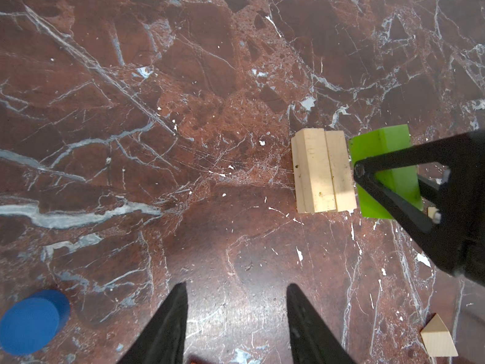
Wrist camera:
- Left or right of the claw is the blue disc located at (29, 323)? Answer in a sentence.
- Relative to my fingers, the blue disc located at (29, 323) is on my left.
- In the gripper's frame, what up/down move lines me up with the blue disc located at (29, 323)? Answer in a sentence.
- The gripper's vertical error to the blue disc located at (29, 323), expressed in its own frame, is 4.4 centimetres down.
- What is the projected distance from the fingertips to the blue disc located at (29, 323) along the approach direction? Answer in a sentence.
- The approach-axis offset between the TCP and the blue disc located at (29, 323) is 1.7 centimetres.
